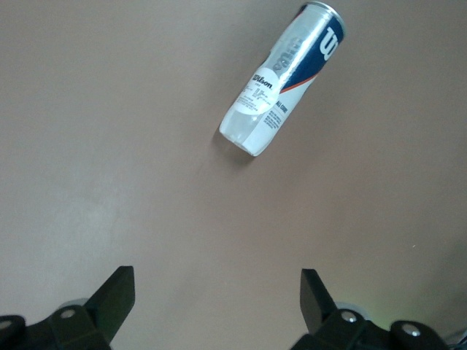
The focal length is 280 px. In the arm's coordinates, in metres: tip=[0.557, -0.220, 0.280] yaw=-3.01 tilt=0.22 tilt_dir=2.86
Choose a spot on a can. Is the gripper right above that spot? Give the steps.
Can: at (268, 98)
Where the gripper would land: (192, 187)
Offset right in the picture ≈ 0.101 m
Offset up in the picture ≈ 0.127 m
Picture right, in the arm's axes = (cos(yaw), sin(yaw)) = (cos(-3.01), sin(-3.01)) = (-0.991, -0.131)
Picture up, in the arm's axes = (-sin(yaw), cos(yaw)) = (0.131, -0.991)
Move = offset right * picture right + offset up * picture up = 0.101 * (-0.991, -0.131) + 0.127 * (0.131, -0.991) = (-0.083, -0.139) m
Target = tip + move = (0.557, -0.220) + (-0.083, -0.139) = (0.474, -0.359) m
Distance to move = sqrt((-0.083)^2 + (-0.139)^2) = 0.162 m
Lined up (within 0.02 m)? 0.162 >= 0.02, so no
